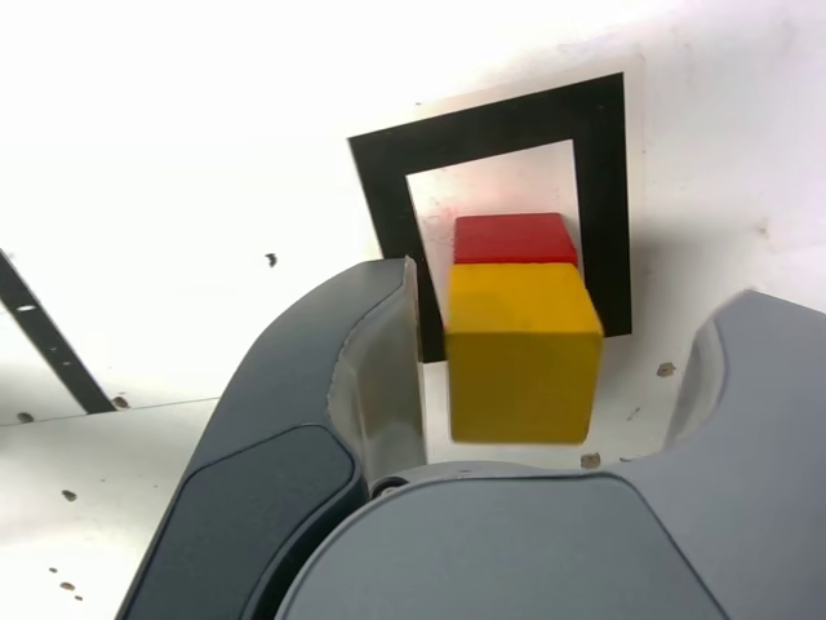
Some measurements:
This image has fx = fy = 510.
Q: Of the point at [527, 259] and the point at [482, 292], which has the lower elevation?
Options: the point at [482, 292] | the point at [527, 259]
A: the point at [527, 259]
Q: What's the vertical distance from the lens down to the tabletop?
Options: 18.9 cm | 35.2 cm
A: 18.9 cm
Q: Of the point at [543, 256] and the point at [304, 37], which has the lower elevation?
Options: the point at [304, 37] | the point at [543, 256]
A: the point at [304, 37]
